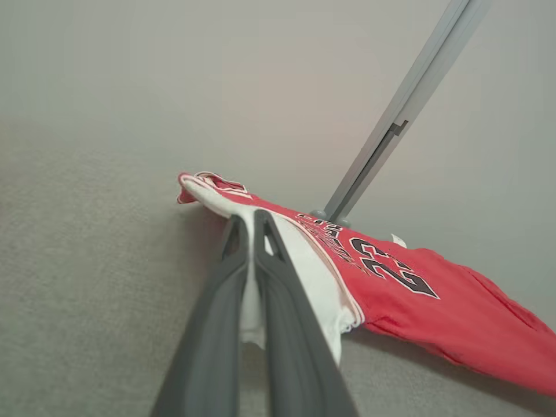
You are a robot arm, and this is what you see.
The actual distance between the point at x=468, y=30 and the point at x=476, y=401 is close to 0.574 m.
The z-distance from the camera to the point at x=461, y=311 is 0.307 m.
The point at x=197, y=165 and the point at x=175, y=330 sit about 0.499 m from each other.
From where the picture was taken, the point at x=125, y=231 is about 0.226 m away.
The picture puts the point at x=175, y=330 at a depth of 0.176 m.
In camera coordinates, the point at x=197, y=165 has a depth of 0.629 m.
The distance between the lens and the point at x=468, y=30 is 0.504 m.
